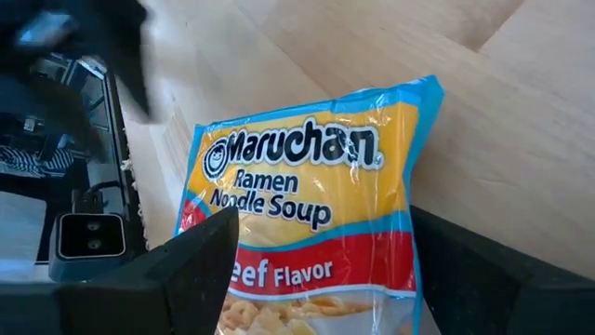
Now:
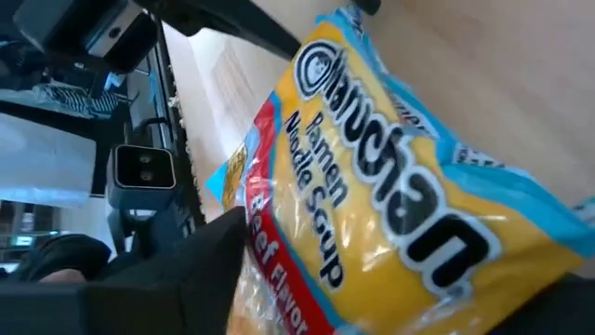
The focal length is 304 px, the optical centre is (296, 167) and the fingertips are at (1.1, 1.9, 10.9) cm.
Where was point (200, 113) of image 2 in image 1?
[152, 176]
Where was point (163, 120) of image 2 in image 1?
[115, 184]
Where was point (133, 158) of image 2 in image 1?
[79, 227]
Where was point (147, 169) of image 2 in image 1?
[95, 237]
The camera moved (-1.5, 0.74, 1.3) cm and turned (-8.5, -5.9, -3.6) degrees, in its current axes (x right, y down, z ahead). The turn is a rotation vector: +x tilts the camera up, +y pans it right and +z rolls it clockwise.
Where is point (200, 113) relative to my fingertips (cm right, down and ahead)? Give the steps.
In image 1: (152, 176)
Lens distortion: small, but the point shifts too little to triangulate reliably
Estimated depth: about 26.4 cm
Right of the camera = (x - centre x) * depth / focal length = (200 - 296) * 26.4 / 304 = -8.3 cm
Down from the camera = (y - centre y) * depth / focal length = (113 - 167) * 26.4 / 304 = -4.7 cm
Offset = (right, down, depth) - fingertips = (-8.3, -4.7, 26.4) - (1.1, 1.9, 10.9) = (-9.4, -6.6, 15.5) cm
Between the fingers? no
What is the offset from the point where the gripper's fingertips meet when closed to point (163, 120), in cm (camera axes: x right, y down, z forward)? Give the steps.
In image 1: (115, 184)
Lens distortion: small
Corrected for the turn = (115, 184) rotated by (8.5, 5.9, 3.6) degrees = (155, 129)
Shift in y = 129 - 120 = 9 px, too small to triangulate
Estimated depth: about 31.4 cm
Right of the camera: about -13.9 cm
Down from the camera: about -4.8 cm
Offset = (right, down, depth) - fingertips = (-13.9, -4.8, 31.4) - (1.1, 1.9, 10.9) = (-15.0, -6.7, 20.5) cm
Between the fingers? no
